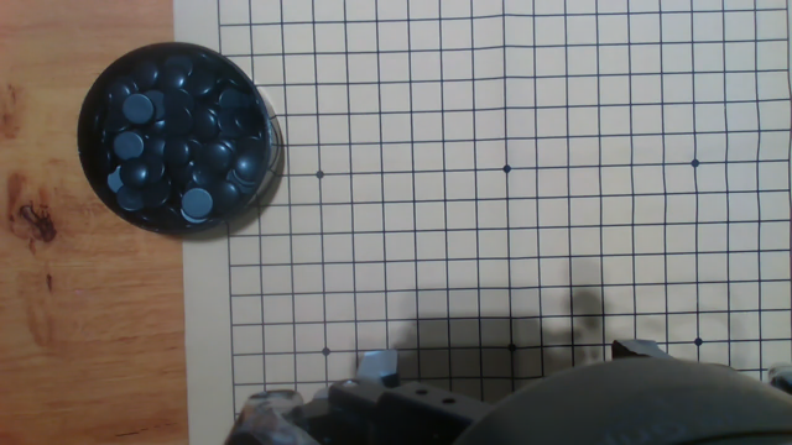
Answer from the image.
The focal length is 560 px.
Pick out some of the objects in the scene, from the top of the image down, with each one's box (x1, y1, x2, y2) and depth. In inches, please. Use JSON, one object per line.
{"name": "black bowl", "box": [78, 43, 281, 234], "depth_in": 15.3}
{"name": "black go stone", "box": [165, 54, 193, 75], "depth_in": 15.3}
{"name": "black go stone", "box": [132, 61, 160, 90], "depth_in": 15.3}
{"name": "black go stone", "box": [160, 67, 188, 91], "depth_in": 15.3}
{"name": "black go stone", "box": [186, 68, 217, 98], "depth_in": 15.3}
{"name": "black go stone", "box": [165, 89, 196, 115], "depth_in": 15.2}
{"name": "black go stone", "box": [145, 90, 166, 121], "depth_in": 15.3}
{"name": "black go stone", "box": [123, 94, 155, 125], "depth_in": 15.2}
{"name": "black go stone", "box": [193, 105, 219, 141], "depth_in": 15.3}
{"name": "black go stone", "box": [165, 109, 193, 136], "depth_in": 15.2}
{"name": "black go stone", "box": [113, 131, 145, 159], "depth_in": 15.3}
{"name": "black go stone", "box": [163, 137, 193, 167], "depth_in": 15.3}
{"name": "black go stone", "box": [197, 141, 234, 173], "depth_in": 15.3}
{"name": "black go stone", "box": [234, 148, 264, 183], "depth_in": 15.3}
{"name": "black go stone", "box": [120, 158, 148, 188], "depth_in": 15.3}
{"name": "black go stone", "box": [108, 166, 124, 193], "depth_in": 15.3}
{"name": "black go stone", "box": [142, 178, 172, 208], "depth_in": 15.2}
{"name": "black go stone", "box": [210, 180, 241, 213], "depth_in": 15.3}
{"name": "black go stone", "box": [116, 185, 144, 211], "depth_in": 15.3}
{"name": "black go stone", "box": [182, 188, 213, 220], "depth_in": 15.2}

